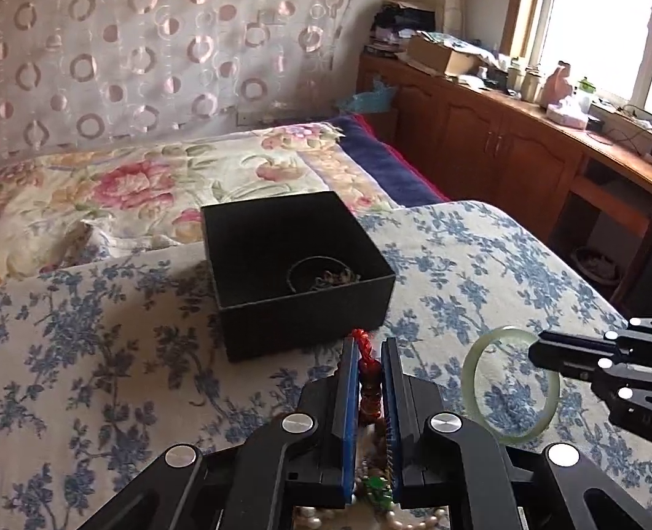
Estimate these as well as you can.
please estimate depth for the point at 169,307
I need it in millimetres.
300
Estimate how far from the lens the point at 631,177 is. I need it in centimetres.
89.5
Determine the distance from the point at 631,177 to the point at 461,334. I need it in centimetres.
109.4
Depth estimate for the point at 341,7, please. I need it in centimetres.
179.3
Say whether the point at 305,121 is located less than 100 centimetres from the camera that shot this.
No
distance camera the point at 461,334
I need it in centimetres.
30.1
